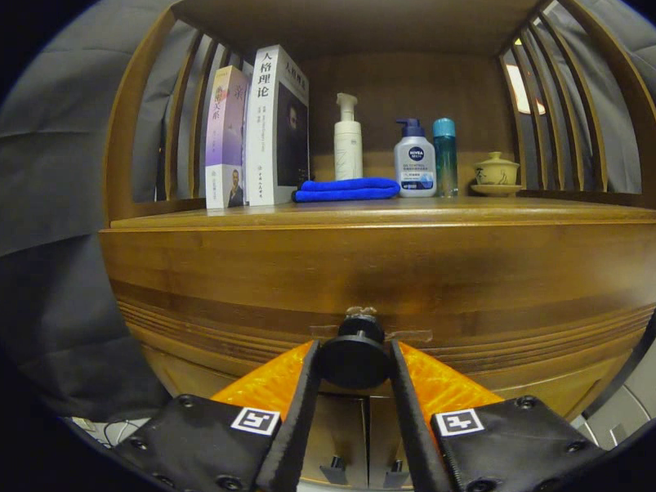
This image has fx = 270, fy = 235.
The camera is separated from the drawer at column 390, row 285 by 14 centimetres.
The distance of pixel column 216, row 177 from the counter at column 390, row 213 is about 26 centimetres.
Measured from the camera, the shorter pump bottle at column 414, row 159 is 35 centimetres away.
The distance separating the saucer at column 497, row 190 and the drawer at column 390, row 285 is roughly 33 centimetres.
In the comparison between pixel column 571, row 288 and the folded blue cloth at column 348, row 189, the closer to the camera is pixel column 571, row 288.
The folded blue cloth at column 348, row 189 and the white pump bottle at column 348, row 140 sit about 11 centimetres from each other.
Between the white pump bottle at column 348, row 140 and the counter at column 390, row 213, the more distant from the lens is the white pump bottle.
